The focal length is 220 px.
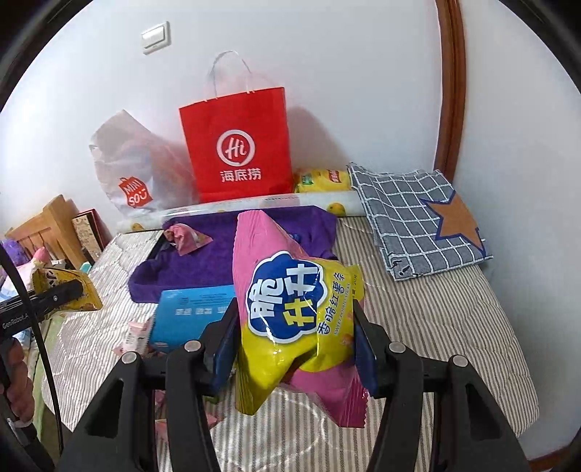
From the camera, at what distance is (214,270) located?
37.6cm

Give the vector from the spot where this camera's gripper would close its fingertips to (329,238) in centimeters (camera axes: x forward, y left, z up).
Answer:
(27.5, -6.0, 5.3)

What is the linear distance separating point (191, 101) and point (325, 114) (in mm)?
358

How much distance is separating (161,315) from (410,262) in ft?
1.242

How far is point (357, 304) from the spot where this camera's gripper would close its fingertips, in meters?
0.040

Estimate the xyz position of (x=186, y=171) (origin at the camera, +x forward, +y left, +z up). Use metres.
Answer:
(0.508, 0.284, 0.196)

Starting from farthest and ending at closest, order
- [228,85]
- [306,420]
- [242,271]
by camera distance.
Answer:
[228,85]
[306,420]
[242,271]

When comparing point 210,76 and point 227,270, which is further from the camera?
point 210,76

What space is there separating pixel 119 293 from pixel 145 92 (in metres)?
0.536

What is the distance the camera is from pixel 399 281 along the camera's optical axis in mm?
339

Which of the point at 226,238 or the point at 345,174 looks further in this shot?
the point at 345,174

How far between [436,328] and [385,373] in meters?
0.276

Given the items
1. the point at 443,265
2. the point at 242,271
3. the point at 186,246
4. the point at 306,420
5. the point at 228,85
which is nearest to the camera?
the point at 242,271

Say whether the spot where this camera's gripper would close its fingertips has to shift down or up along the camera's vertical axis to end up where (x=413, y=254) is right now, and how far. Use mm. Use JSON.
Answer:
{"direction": "up", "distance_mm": 24}

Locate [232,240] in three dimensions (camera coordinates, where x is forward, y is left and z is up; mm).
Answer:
(436, 126, 14)

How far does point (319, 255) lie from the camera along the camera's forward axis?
1.117 ft

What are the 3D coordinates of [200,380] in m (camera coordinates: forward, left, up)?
(0.061, 0.032, -0.045)

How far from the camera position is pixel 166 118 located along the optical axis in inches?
18.48

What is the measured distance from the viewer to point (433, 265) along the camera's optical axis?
0.327 meters

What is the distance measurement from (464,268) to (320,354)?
41.5 cm

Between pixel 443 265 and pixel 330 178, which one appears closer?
pixel 443 265

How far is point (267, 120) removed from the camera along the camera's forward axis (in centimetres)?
39.1

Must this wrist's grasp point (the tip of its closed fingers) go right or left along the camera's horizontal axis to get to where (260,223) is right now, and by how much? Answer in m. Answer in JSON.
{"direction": "left", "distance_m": 0.019}

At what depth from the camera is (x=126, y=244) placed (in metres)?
0.459

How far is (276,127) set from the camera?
400mm

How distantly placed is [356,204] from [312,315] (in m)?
0.418

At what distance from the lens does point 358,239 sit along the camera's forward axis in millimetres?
427
